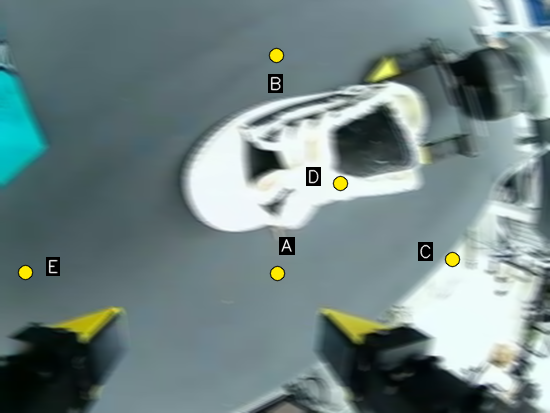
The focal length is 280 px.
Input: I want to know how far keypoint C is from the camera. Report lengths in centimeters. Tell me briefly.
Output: In this image, the depth of keypoint C is roughly 162.3cm.
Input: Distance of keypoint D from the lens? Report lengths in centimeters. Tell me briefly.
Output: The distance from the camera to keypoint D is 20.6cm.
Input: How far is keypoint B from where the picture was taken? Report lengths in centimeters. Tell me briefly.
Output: Keypoint B sits 26.0cm from the camera.
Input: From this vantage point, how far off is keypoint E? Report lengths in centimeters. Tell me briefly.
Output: From where the picture was taken, keypoint E is about 20.2cm away.
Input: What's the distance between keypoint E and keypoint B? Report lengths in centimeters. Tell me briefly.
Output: From keypoint E to keypoint B it is 34.9cm.
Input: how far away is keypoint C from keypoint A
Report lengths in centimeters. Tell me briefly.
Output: From keypoint A to keypoint C it is 182.3cm.
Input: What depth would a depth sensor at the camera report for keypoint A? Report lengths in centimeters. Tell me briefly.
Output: The depth of keypoint A is 29.7cm.
